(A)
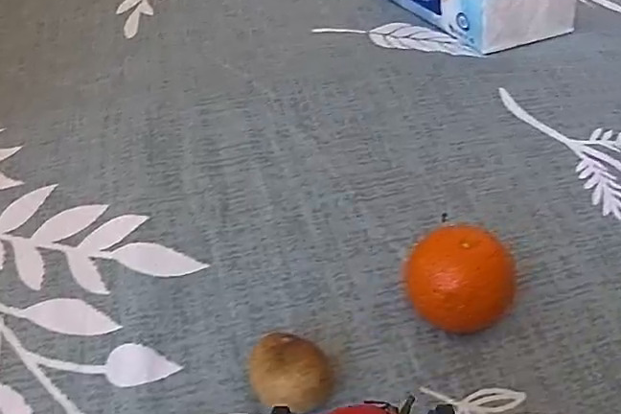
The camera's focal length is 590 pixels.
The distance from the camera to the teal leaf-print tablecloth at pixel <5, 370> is 19.8 cm.
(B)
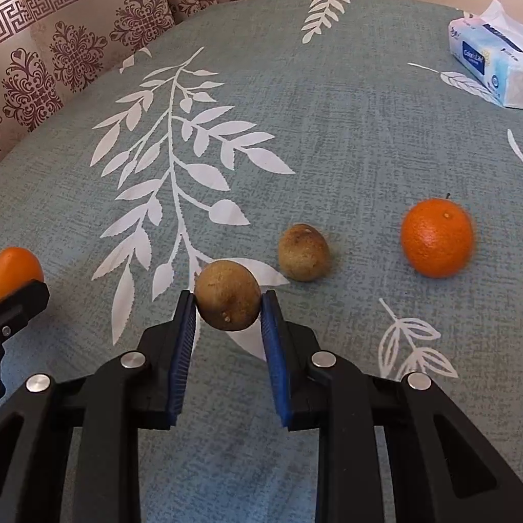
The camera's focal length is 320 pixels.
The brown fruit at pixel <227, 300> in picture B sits 11.2 cm from the camera.
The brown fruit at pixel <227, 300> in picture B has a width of 2.5 cm.
